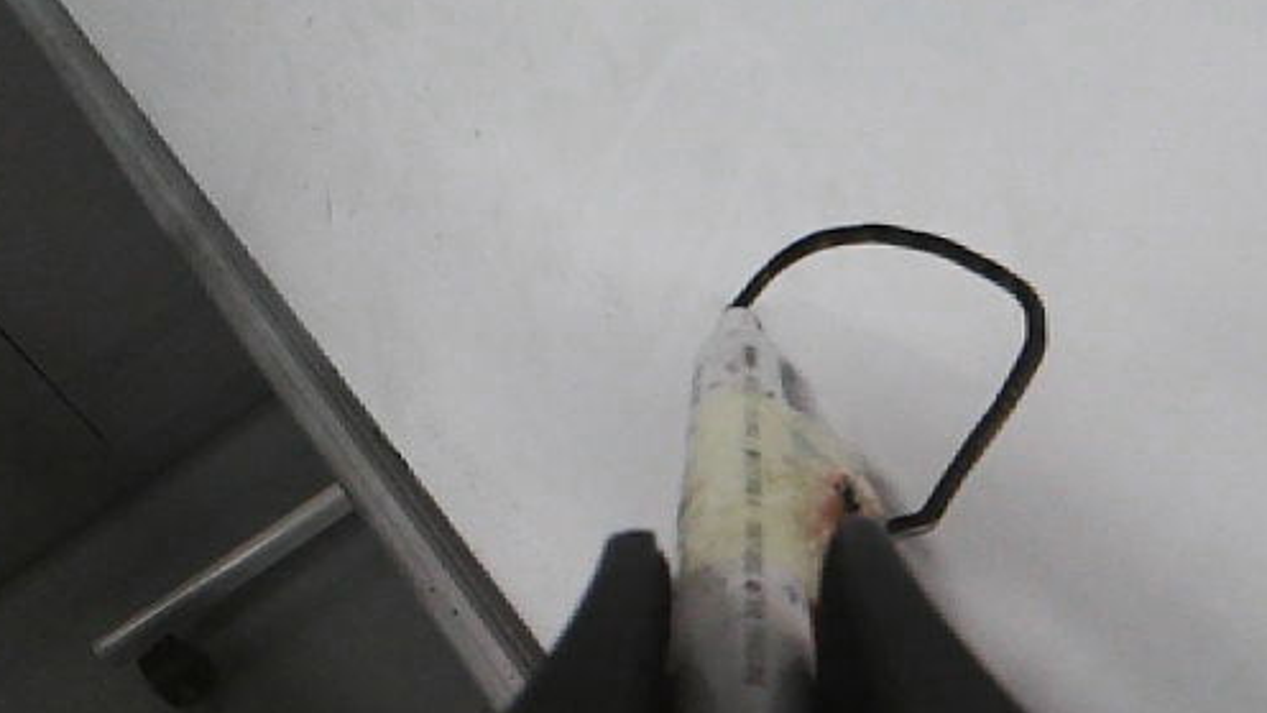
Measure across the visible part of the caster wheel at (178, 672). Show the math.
Physical size ≈ 6.9 cm
Opposite edges: (153, 647), (202, 695)
Apparent size = √((202 − 153)² + (695 − 647)²) = 69 px
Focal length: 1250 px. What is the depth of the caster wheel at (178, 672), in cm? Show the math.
Depth = focal length × physical size ÷ apparent size = 1250 × 6.9 ÷ 69 = 125.0 cm
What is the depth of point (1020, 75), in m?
0.18
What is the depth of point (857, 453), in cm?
20.4
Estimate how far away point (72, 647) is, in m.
1.28
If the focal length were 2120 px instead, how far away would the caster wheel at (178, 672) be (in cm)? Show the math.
Depth = focal length × physical size ÷ apparent size = 2120 × 6.9 ÷ 69 = 212.0 cm
